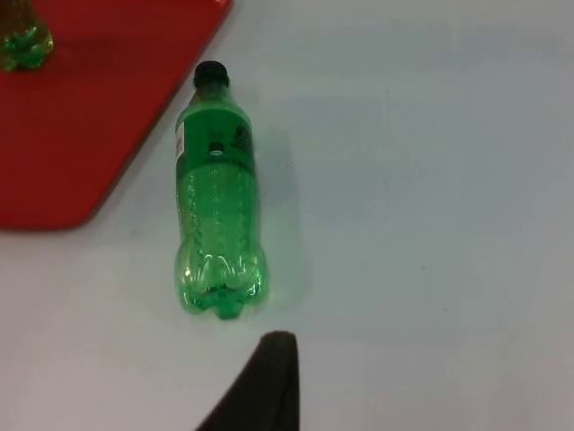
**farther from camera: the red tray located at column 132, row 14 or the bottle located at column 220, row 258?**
The red tray is further away.

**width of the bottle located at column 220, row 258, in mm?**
It measures about 57 mm.

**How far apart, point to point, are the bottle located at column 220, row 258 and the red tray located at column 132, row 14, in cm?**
Estimated: 36.7 cm.

